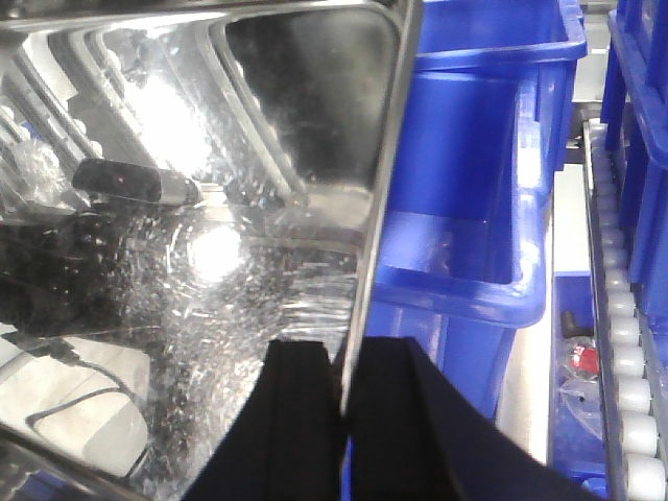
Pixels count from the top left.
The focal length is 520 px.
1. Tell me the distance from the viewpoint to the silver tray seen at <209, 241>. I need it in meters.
0.226 meters from the camera.
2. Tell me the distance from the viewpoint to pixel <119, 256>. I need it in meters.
0.250 meters from the camera.
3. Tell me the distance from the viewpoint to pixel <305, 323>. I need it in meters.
0.181 meters from the camera.
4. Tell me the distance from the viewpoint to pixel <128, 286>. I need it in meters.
0.239 meters from the camera.
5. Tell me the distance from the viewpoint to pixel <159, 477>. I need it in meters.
0.191 meters from the camera.
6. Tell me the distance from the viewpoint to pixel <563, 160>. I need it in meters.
0.586 meters from the camera.
